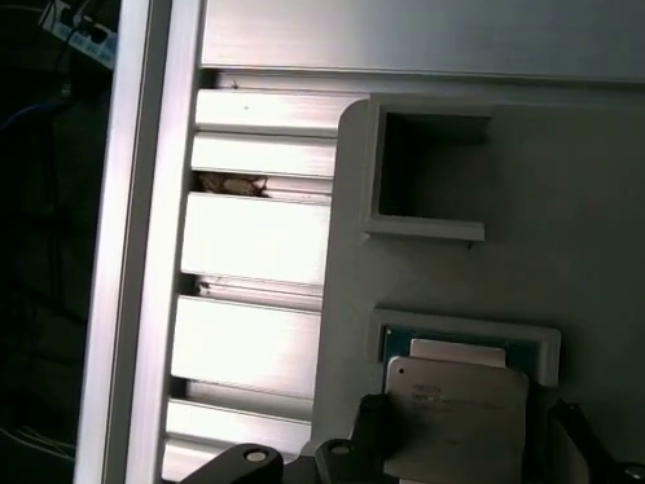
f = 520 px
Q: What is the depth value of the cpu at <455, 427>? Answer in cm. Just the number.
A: 14.9
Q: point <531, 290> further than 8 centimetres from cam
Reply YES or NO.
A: YES
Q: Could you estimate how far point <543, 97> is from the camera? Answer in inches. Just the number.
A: 6.6
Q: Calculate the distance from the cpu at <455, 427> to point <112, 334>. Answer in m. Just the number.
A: 0.126
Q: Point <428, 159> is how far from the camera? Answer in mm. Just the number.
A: 167
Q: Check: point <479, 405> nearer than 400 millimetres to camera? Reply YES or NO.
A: YES
